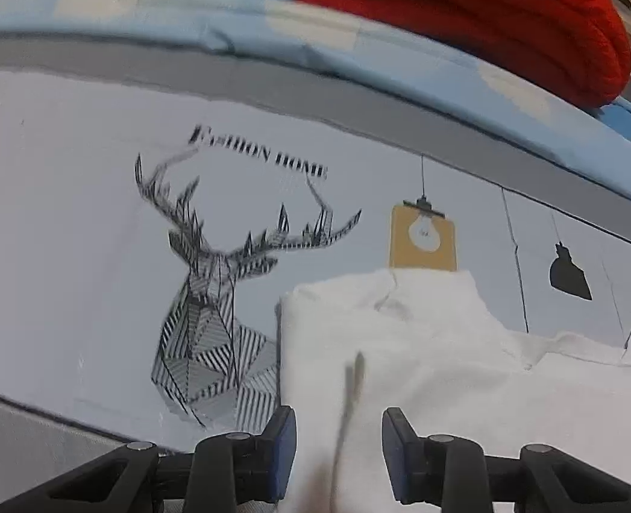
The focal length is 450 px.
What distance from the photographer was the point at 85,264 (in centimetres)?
27.3

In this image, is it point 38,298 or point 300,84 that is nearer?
point 38,298

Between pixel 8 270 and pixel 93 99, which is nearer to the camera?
pixel 8 270

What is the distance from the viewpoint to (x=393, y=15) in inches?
22.62

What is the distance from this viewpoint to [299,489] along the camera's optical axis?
0.222 metres

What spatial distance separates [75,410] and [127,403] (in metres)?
0.032

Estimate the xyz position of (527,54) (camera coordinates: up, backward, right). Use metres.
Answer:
(0.320, -0.589, 0.316)

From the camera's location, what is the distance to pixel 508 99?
21.00 inches

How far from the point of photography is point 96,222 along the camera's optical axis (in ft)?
0.966

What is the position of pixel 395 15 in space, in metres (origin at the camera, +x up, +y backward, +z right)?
(0.348, -0.575, 0.107)

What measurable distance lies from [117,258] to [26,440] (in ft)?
0.435

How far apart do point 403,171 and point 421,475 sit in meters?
0.343

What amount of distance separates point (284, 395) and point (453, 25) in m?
0.573

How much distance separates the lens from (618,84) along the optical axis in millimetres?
579

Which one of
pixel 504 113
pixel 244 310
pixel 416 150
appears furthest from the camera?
pixel 504 113

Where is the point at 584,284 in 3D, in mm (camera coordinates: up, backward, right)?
(-21, -386, 263)

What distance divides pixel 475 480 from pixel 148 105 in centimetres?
40.2

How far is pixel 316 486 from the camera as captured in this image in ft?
0.739

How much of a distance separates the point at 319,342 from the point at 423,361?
0.067m

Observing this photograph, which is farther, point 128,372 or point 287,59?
point 287,59

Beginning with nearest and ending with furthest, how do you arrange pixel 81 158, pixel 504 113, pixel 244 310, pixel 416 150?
pixel 244 310 < pixel 81 158 < pixel 416 150 < pixel 504 113

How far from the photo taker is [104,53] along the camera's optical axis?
16.61 inches

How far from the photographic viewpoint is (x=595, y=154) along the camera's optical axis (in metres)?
0.531
